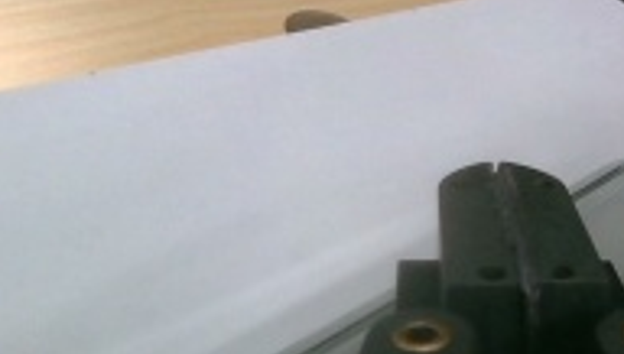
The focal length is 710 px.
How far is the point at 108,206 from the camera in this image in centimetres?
26.3

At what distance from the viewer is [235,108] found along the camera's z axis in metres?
0.319

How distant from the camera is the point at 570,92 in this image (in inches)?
15.69

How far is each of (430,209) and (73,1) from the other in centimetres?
22.3

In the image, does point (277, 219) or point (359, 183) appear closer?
point (277, 219)

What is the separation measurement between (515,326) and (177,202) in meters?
0.208

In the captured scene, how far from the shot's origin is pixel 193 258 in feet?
0.833

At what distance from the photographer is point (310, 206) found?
0.284 meters

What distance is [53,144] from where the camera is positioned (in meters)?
0.280

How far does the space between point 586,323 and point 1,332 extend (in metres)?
0.192

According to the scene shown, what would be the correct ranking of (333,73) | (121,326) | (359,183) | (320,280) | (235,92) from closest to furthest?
(121,326)
(320,280)
(359,183)
(235,92)
(333,73)

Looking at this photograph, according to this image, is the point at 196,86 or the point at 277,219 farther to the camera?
the point at 196,86

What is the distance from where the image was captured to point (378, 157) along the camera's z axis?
31.6 cm

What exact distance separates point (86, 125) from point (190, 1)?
0.151 meters

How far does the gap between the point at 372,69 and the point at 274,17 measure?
3.54 inches

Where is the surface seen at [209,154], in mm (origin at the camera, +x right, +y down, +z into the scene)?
(-40, -9, 294)

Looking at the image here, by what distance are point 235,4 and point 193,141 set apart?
0.156 meters

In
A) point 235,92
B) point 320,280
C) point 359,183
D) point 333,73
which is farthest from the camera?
point 333,73

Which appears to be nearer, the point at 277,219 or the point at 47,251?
the point at 47,251

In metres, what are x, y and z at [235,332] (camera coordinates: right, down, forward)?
(-0.024, 0.051, 0.235)

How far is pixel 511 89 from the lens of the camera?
1.272ft

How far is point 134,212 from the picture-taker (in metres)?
0.264

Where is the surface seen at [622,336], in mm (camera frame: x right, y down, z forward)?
(30, 15, 64)
